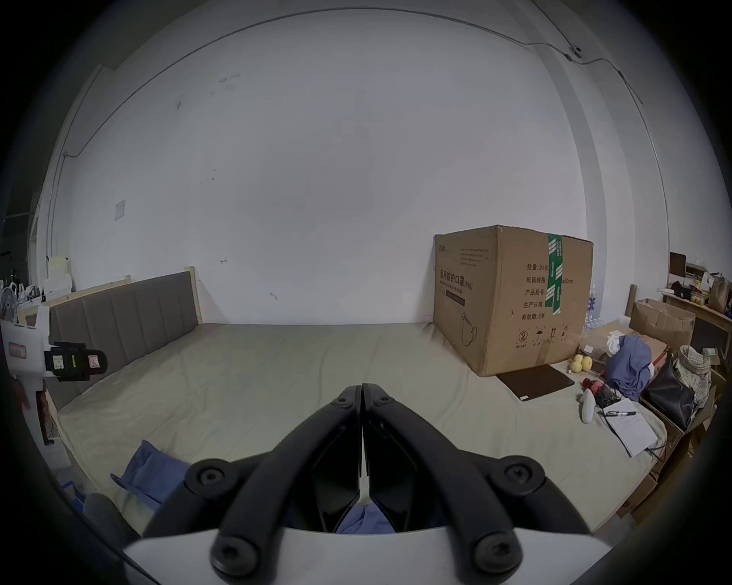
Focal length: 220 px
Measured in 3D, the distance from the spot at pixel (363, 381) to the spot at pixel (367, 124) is 1271 mm.
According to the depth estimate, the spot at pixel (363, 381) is 644 mm from the camera.
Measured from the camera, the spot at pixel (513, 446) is 326 mm away.
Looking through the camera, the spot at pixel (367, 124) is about 981 mm away.
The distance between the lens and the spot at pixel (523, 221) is 1095 mm.
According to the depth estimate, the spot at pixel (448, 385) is 598 mm from the camera.
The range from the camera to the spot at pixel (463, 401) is 514 mm.
